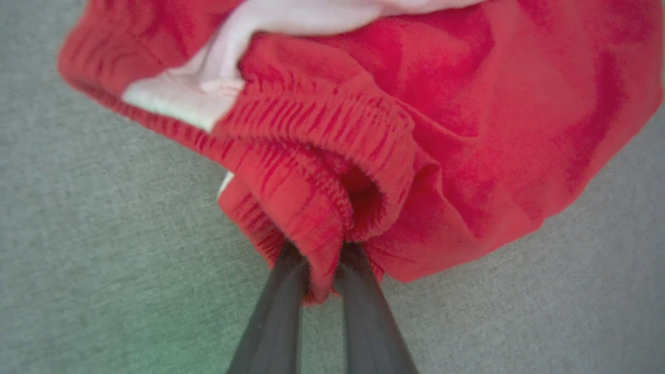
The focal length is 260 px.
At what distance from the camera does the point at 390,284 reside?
97 mm

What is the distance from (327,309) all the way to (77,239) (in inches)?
3.25

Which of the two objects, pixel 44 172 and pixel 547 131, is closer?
pixel 44 172

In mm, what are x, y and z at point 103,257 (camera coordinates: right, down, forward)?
(-70, 24, 77)

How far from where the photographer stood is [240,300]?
0.274ft

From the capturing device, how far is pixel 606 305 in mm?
129

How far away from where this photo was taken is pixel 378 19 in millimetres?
96

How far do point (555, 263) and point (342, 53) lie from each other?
137 millimetres

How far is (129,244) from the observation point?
7.9cm

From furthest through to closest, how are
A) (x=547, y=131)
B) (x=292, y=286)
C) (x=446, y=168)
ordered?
(x=547, y=131) > (x=446, y=168) > (x=292, y=286)

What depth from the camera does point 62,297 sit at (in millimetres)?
72

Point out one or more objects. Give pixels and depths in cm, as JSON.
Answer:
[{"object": "garment", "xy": [494, 104], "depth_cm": 10.7}]

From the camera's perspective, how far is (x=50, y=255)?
0.242 feet

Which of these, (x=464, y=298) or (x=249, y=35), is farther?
(x=464, y=298)

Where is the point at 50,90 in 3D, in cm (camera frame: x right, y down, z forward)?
(-9.6, -3.1, 8.2)

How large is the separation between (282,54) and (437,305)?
108 millimetres

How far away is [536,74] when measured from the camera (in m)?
0.120
